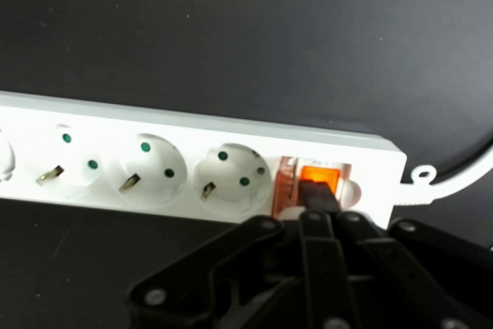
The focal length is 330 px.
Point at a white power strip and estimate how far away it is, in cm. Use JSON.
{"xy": [109, 142], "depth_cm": 17.4}
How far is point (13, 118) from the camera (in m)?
0.169
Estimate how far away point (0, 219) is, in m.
0.221
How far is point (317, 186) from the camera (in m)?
0.160
